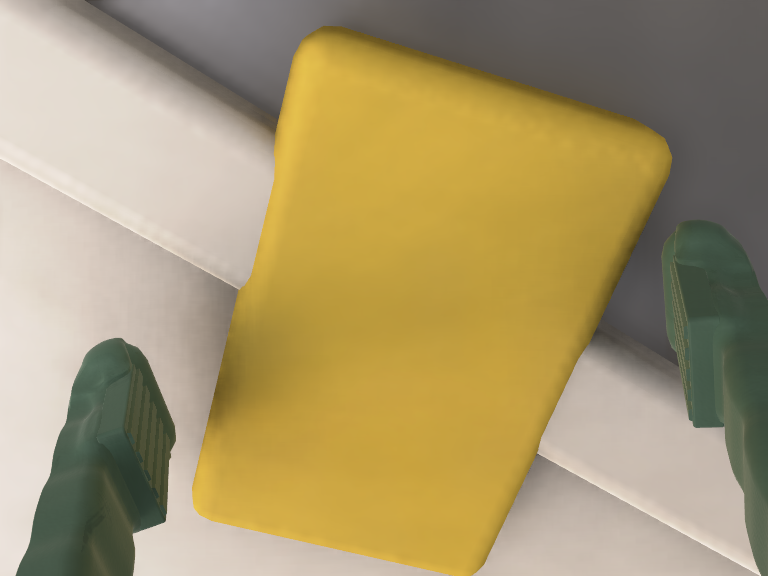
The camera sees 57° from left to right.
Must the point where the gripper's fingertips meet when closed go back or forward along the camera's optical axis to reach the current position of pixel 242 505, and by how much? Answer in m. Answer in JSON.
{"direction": "forward", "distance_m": 0.021}

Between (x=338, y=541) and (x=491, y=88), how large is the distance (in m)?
0.131

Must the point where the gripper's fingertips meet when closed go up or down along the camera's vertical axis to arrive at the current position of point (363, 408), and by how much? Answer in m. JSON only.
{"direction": "down", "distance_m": 0.019}

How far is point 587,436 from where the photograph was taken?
190 mm

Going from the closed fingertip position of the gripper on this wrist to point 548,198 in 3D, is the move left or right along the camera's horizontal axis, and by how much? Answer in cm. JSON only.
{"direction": "right", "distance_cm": 3.2}

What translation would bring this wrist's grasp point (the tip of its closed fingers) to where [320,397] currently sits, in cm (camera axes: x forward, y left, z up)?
(0.6, 2.1, -1.6)

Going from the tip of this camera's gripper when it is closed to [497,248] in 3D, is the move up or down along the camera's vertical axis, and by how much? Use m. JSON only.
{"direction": "up", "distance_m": 0.022}

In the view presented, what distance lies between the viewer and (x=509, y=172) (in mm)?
158

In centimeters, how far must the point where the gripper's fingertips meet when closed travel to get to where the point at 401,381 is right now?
1.2

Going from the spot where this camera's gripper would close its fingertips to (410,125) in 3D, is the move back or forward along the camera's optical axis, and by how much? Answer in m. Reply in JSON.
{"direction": "back", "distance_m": 0.023}

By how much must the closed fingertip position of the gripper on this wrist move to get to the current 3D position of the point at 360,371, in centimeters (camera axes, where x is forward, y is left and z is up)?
(0.3, 1.1, -0.9)

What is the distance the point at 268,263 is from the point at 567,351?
77 mm

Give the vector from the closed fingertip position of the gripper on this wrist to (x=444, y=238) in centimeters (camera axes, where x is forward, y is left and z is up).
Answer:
(-1.2, -0.9, 2.4)

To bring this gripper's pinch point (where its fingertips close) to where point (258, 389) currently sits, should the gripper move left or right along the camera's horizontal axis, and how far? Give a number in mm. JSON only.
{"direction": "left", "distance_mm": 37}

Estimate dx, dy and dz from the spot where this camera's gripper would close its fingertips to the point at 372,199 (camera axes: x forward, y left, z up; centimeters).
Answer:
(-1.6, 0.8, 3.2)

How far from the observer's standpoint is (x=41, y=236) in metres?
0.193

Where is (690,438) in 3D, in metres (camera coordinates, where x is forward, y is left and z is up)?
(0.190, -0.082, -0.040)

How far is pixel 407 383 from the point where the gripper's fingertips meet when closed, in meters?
0.013

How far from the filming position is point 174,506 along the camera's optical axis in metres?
0.232

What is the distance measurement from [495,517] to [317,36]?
0.136m
